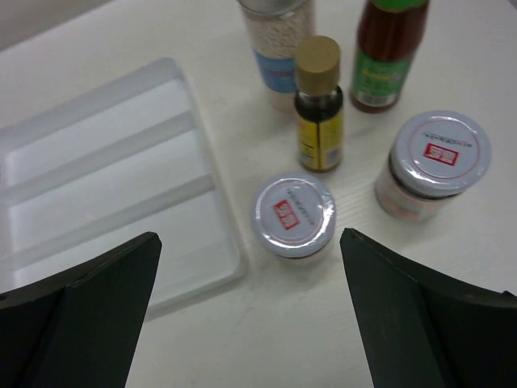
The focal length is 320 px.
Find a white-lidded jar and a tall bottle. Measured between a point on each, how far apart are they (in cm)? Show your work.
White-lidded jar: at (440, 153), depth ≈ 21.4 cm
Tall bottle: at (392, 24), depth ≈ 22.7 cm
Gap in the image plane ≈ 9.9 cm
Depth gap = 22.7 - 21.4 = 1.3 cm
Straight-line distance = √(gap in the image plane² + depth gap²) = √(9.9² + 1.3²) = 10.0 cm
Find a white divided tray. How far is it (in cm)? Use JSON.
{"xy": [107, 169], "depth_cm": 37.6}
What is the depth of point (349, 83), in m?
0.352
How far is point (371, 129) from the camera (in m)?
0.330
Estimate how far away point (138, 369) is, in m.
0.304
